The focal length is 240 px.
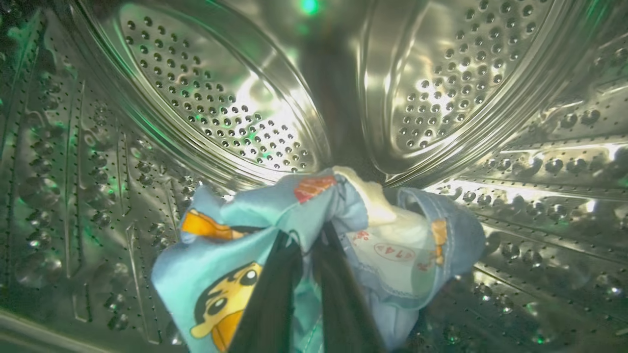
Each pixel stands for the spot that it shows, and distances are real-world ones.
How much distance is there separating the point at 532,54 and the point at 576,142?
9.3 centimetres

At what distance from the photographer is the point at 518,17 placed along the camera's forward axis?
214mm

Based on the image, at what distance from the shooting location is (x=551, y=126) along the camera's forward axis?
0.212m

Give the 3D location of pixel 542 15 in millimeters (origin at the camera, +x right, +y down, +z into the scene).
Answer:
(208, -140, 204)

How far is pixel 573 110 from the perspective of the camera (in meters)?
0.196

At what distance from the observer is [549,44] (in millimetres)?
208

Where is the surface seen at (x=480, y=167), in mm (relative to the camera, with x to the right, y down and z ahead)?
(184, -3, 262)

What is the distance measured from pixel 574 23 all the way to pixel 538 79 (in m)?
0.051

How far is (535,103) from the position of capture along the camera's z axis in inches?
8.90

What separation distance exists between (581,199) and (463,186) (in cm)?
10.0

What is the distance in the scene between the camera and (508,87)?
0.240m

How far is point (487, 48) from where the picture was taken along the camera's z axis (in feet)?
0.763

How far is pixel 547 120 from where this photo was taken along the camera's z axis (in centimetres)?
21.6

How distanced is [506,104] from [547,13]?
8.4 centimetres

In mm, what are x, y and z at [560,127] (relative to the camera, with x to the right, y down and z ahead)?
(221, -39, 205)

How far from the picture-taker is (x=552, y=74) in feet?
0.694
